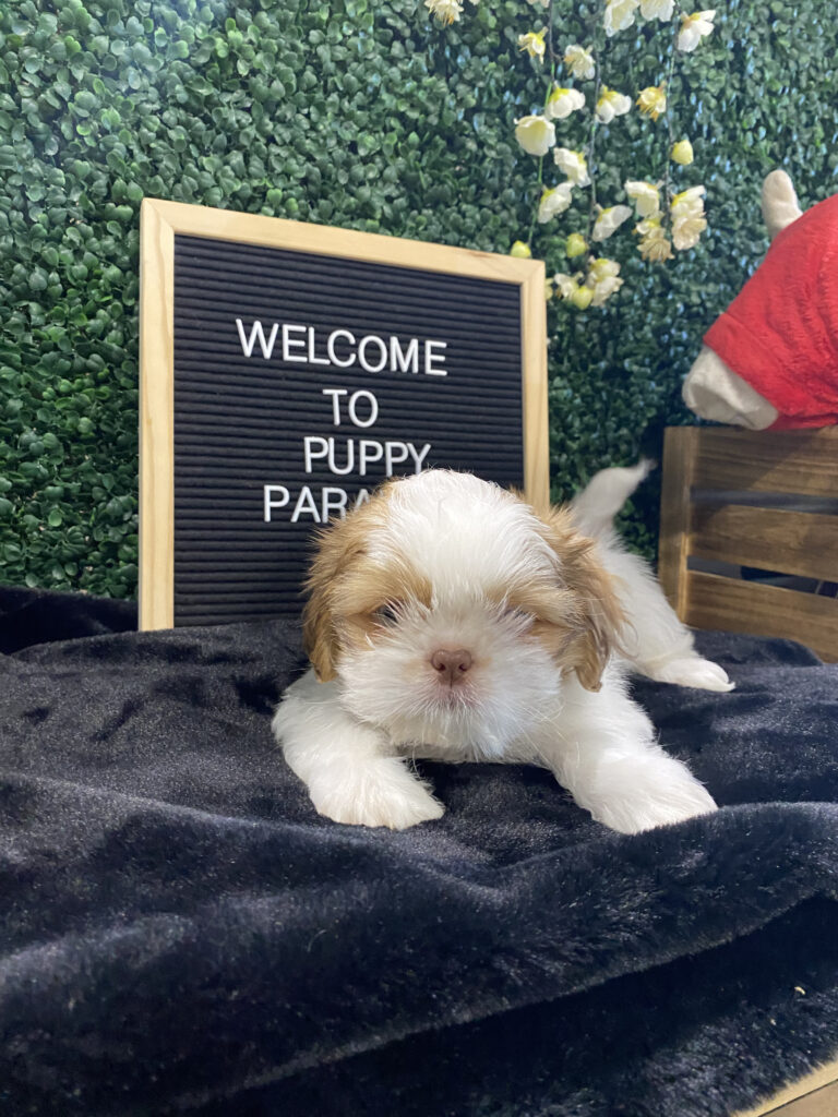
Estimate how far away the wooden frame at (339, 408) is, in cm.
51.1
